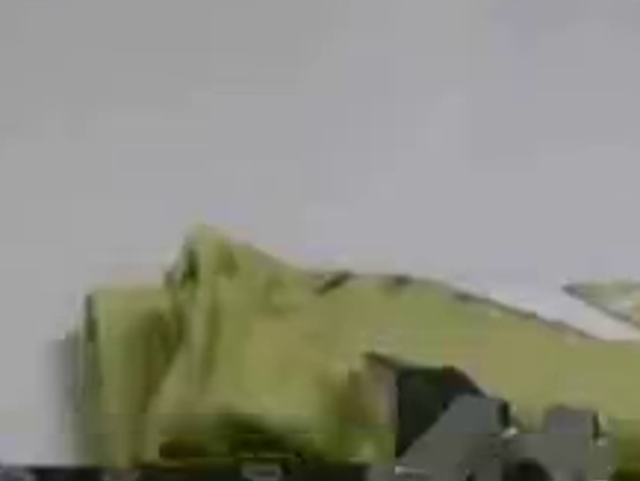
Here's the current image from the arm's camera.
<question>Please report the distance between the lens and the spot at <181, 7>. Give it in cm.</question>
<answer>Approx. 50.4cm</answer>
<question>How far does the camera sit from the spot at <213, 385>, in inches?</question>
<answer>Approx. 9.0in</answer>
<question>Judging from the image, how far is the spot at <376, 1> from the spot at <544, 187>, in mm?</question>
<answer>Approx. 202mm</answer>
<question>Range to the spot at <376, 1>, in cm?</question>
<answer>Approx. 55.3cm</answer>
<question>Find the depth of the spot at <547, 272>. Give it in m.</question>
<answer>Approx. 0.343m</answer>
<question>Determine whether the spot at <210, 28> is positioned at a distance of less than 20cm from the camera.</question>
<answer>Nope</answer>
